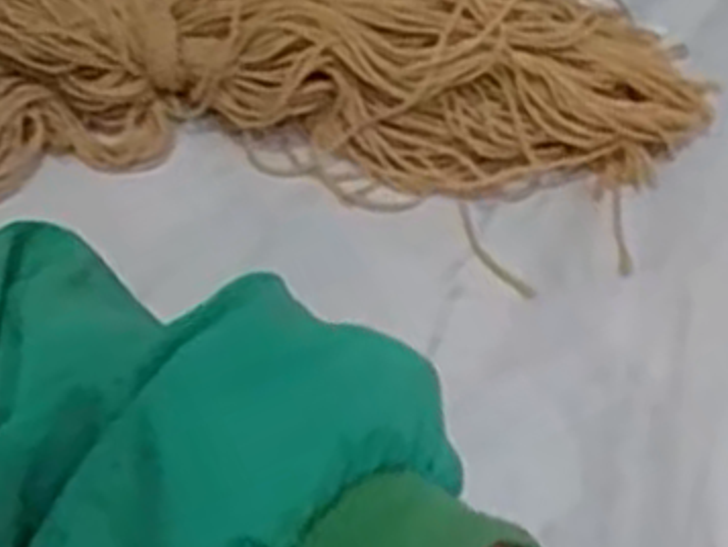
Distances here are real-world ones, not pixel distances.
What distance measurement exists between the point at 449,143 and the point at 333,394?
0.673ft

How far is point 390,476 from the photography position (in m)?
0.30

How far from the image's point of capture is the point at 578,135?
496 mm

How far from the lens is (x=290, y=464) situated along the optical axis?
29.5cm

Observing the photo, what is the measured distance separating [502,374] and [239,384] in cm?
16.0

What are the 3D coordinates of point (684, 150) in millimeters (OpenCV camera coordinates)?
(116, -45, 520)

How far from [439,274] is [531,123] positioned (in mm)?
64

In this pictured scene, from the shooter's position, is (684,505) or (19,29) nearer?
(684,505)

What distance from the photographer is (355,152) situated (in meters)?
0.50

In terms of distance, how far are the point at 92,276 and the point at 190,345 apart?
8.4 centimetres

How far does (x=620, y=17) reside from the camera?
52.7cm

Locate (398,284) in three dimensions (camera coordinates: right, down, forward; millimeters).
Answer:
(11, 4, 472)

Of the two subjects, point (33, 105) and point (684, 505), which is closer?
point (684, 505)

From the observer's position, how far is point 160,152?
507 millimetres

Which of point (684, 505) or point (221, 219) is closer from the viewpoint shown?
point (684, 505)

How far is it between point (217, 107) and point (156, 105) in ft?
0.07

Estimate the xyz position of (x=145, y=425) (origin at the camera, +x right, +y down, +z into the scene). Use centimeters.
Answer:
(-4.6, 3.2, 30.2)

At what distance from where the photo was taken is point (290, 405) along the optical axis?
0.31m

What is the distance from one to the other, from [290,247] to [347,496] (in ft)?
0.63

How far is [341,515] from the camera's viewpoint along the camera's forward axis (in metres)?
0.30

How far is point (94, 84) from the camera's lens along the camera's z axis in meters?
0.50
